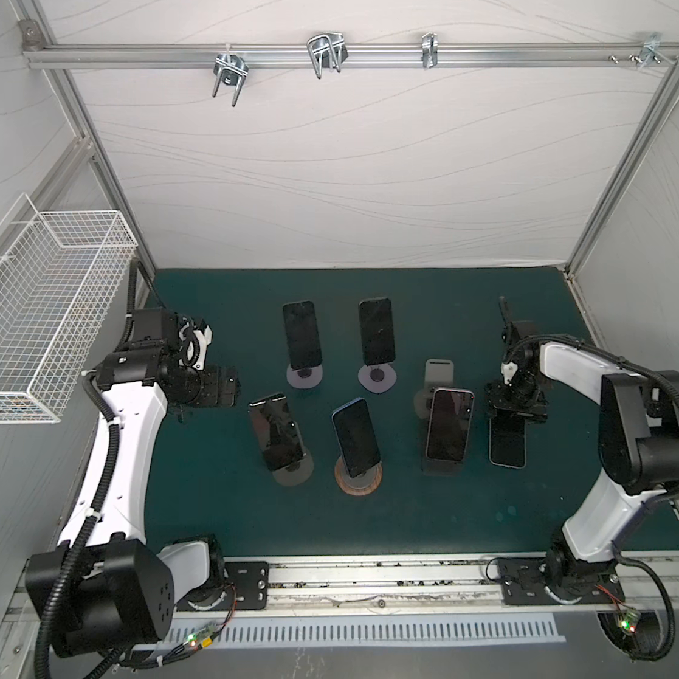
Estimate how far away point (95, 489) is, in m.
0.43
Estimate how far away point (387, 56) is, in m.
0.81
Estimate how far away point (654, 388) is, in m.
0.55
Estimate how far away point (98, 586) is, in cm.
42.7
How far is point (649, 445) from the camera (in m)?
0.50
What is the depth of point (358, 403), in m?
0.77
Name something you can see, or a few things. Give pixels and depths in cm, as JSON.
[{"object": "purple round phone stand", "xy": [377, 379], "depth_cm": 102.3}, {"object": "blue edged phone", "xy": [353, 428], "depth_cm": 78.4}, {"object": "white vent strip", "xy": [295, 631], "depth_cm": 71.2}, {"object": "aluminium cross rail", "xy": [659, 54], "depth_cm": 77.0}, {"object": "white wire basket", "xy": [19, 334], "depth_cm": 70.4}, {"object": "grey round stand", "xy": [310, 378], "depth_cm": 102.3}]
